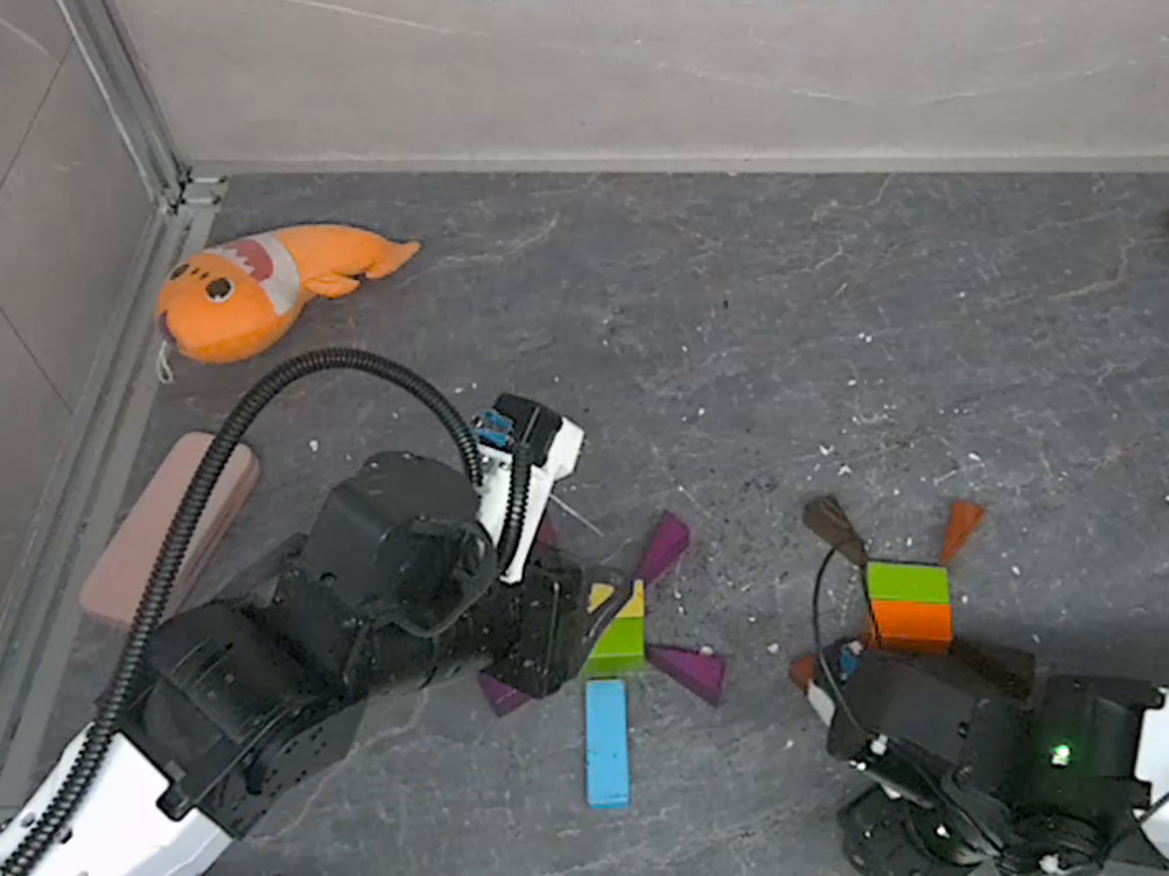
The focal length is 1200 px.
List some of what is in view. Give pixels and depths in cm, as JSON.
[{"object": "orange brown wedge block", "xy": [967, 517], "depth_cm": 95.2}]
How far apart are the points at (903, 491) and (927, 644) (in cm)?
13.7
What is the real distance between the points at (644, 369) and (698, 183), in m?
0.238
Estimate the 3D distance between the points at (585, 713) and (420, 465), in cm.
38.6
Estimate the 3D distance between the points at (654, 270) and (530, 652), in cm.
56.4
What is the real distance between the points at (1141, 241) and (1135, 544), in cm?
33.0
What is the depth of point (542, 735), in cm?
87.3
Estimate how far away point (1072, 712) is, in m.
0.582
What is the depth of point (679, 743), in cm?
86.6
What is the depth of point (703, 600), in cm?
93.6
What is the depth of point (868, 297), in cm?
113.2
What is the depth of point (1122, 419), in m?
1.039
